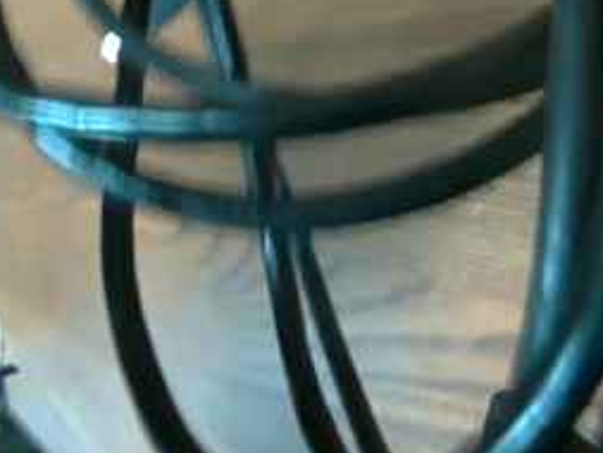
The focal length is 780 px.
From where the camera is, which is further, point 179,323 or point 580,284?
point 179,323

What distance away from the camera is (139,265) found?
0.487 m

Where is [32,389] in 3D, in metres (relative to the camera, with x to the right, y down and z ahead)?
(-0.265, 0.159, 0.755)

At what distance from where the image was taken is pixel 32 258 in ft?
2.235

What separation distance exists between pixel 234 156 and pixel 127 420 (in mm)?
267

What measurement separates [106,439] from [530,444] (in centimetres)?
56.2

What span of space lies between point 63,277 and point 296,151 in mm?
356

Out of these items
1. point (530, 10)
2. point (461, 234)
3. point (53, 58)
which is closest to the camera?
point (530, 10)

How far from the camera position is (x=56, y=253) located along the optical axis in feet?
2.033

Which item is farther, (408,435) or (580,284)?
(408,435)

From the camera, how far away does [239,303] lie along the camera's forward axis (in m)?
0.392

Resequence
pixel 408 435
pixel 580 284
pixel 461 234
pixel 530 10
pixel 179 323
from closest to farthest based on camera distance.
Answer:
pixel 580 284 → pixel 530 10 → pixel 461 234 → pixel 408 435 → pixel 179 323

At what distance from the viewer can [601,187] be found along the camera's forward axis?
0.075m

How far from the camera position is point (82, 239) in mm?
566

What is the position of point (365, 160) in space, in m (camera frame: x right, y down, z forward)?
(0.024, -0.025, 0.293)

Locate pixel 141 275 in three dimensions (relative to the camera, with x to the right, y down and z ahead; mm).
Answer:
(-101, 30, 485)

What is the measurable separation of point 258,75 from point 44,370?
47.6 centimetres

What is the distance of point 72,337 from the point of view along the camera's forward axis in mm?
621

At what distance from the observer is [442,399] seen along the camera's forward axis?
0.939 feet

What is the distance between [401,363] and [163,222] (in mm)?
194

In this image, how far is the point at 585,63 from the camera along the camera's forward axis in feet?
0.252

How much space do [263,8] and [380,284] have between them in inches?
4.98
